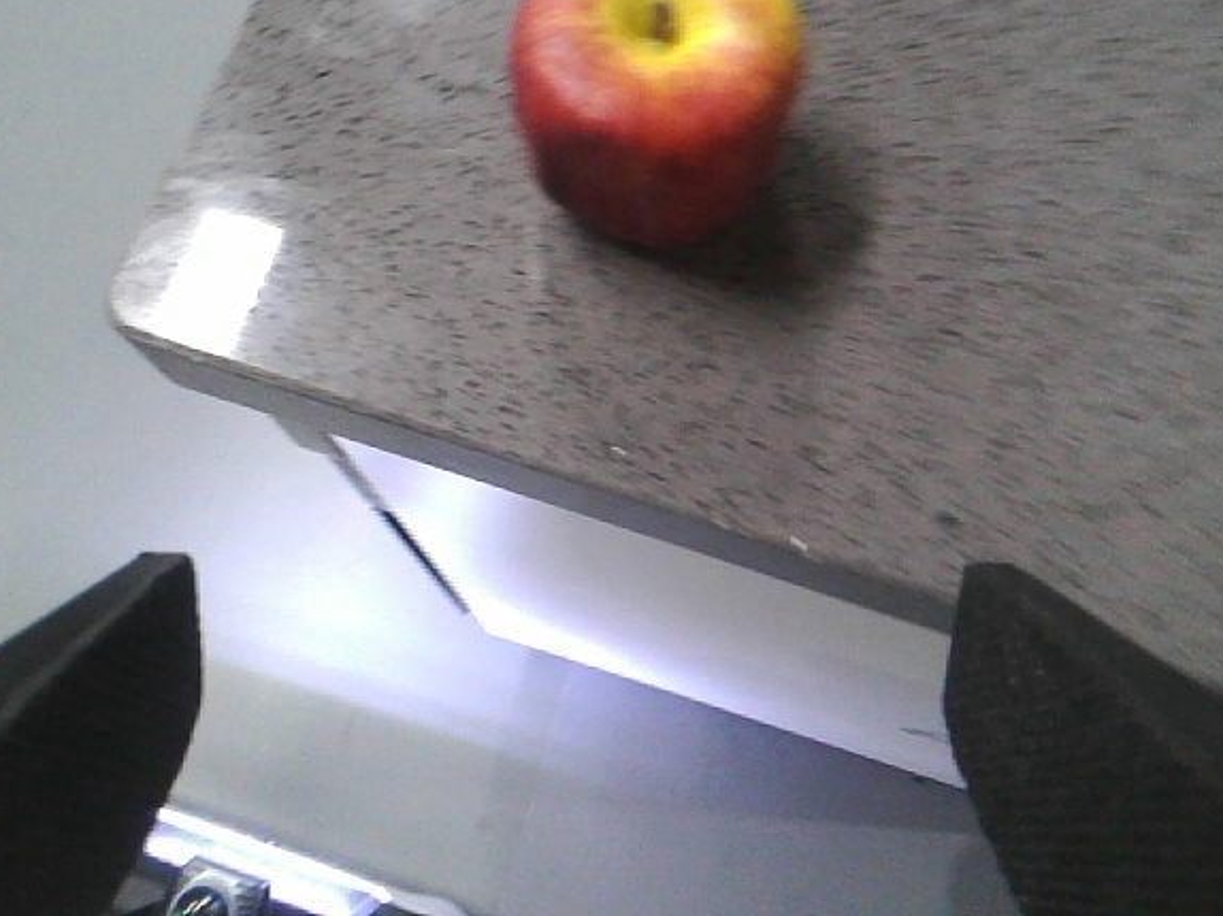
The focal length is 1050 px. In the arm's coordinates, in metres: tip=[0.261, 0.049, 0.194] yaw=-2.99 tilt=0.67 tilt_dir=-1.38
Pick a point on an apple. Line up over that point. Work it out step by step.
Apple: at (657, 30)
Going straight down, the gripper lands at: (590, 694)
Offset right in the picture ~ 0.013 m
Offset up in the picture ~ 0.135 m
Picture right, in the arm's axes = (cos(yaw), sin(yaw)) = (cos(-2.99), sin(-2.99)) = (-0.989, -0.151)
Picture up, in the arm's axes = (-sin(yaw), cos(yaw)) = (0.151, -0.989)
Move = offset right * picture right + offset up * picture up = 0.013 * (-0.989, -0.151) + 0.135 * (0.151, -0.989) = (0.008, -0.135) m
New position = tip + move = (0.261, 0.049) + (0.008, -0.135) = (0.269, -0.086) m
Length of the move = sqrt(0.008**2 + (-0.135)**2) = 0.135 m
Already lined up (within 0.02 m)? 0.135 >= 0.02, so no
